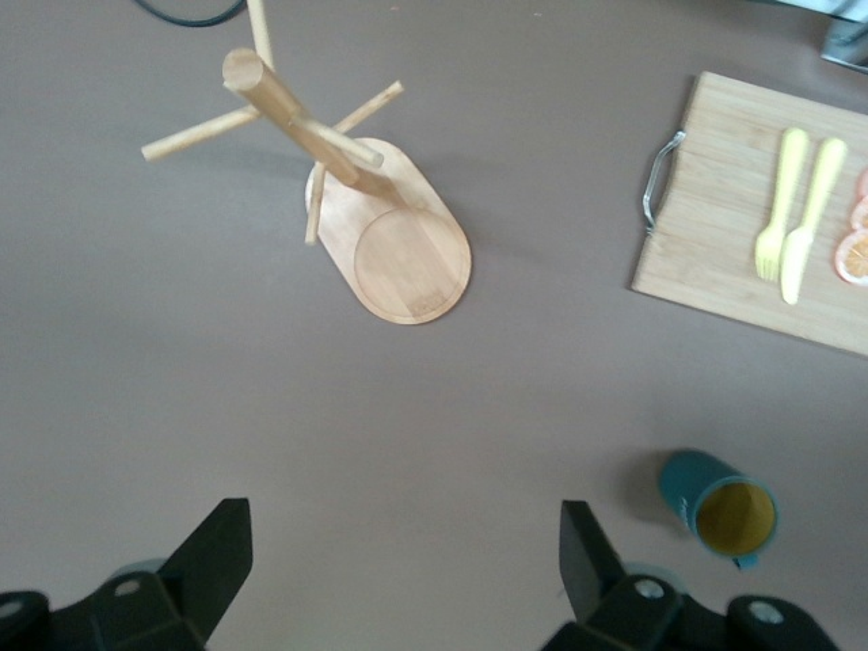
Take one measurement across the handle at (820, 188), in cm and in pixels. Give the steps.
True span ≈ 9.5 cm
Edges: (807, 229), (837, 139)
Apparent span = √((837 - 807)² + (229 - 139)²) = 95 px
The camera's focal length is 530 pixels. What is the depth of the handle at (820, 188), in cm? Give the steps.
Distance = focal length × true span / apparent span = 530 × 9.5 / 95 = 53.0 cm
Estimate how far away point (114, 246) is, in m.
0.603
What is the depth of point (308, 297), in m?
0.599
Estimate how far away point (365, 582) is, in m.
0.623
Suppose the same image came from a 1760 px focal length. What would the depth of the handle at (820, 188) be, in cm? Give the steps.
Distance = focal length × true span / apparent span = 1760 × 9.5 / 95 = 176.0 cm
